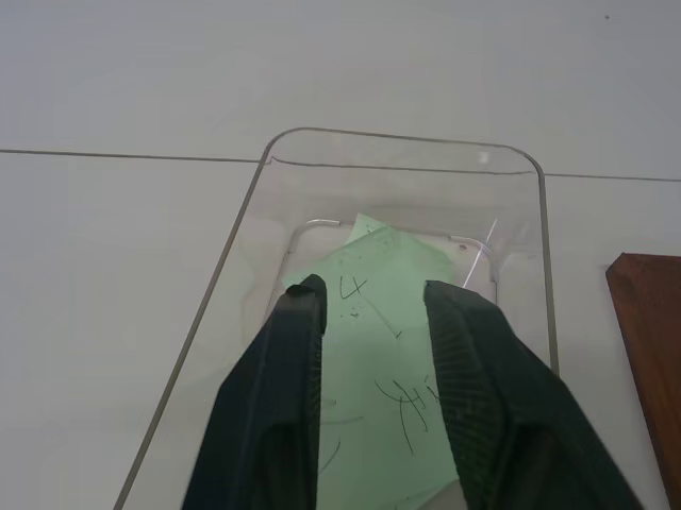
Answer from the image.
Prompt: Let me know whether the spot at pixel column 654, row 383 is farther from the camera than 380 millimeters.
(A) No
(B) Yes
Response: (A) No

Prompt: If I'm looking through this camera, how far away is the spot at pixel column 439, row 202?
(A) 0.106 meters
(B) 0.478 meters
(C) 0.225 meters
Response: (C) 0.225 meters

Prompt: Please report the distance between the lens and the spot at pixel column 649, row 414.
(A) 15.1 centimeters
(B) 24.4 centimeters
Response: (A) 15.1 centimeters

